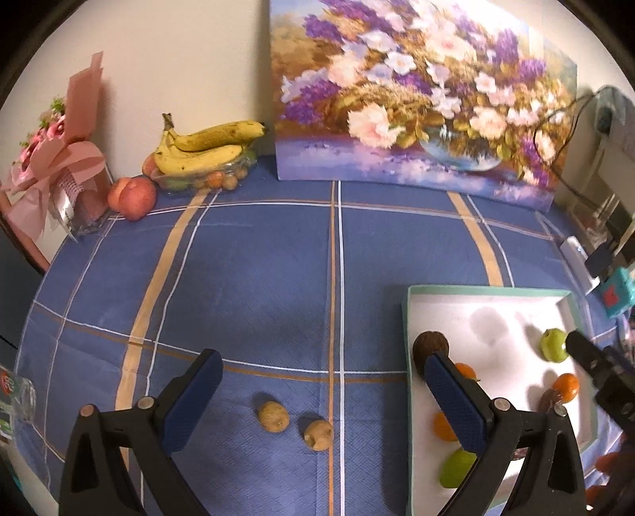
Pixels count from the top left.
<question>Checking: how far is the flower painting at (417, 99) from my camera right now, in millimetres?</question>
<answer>Approximately 268 millimetres.</answer>
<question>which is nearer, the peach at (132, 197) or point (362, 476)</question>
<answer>Point (362, 476).</answer>
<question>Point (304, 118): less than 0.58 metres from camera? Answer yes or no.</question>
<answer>Yes.</answer>
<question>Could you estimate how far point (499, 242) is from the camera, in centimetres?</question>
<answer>Approximately 29.6 centimetres.</answer>
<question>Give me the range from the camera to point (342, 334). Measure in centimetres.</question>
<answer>Approximately 23.0 centimetres.</answer>
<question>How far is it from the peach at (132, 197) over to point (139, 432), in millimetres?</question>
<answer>Approximately 411 millimetres.</answer>
